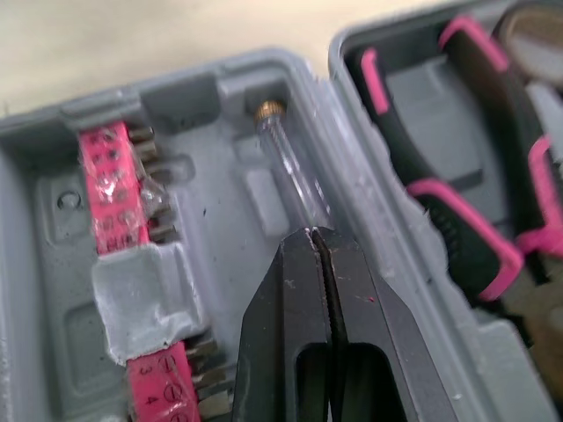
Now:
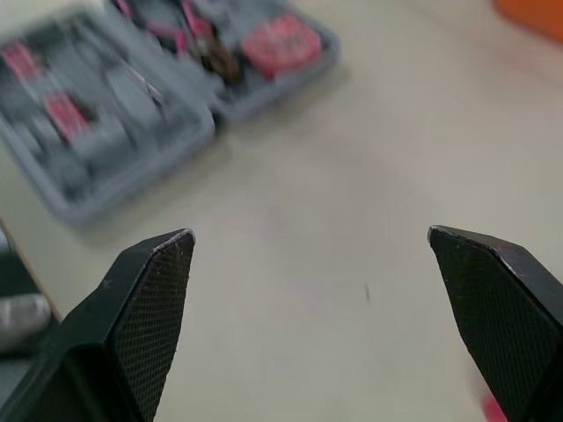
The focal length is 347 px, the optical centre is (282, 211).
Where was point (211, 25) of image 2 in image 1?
out of view
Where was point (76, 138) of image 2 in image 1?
out of view
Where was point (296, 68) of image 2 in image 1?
out of view
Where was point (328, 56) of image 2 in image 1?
out of view
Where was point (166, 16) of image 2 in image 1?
[470, 161]
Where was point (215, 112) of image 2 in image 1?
out of view
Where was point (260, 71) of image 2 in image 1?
out of view
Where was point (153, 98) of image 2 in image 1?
out of view
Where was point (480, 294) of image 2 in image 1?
on the gripper
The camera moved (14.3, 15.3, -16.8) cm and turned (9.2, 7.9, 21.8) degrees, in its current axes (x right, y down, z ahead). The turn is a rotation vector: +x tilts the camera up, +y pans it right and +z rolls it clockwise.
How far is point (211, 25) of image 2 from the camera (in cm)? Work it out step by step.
Match in image 1: out of view, so can't triangulate
Estimated depth ≈ 28.6 cm
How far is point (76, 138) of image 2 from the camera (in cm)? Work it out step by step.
Match in image 1: out of view, so can't triangulate
Estimated depth ≈ 23.0 cm
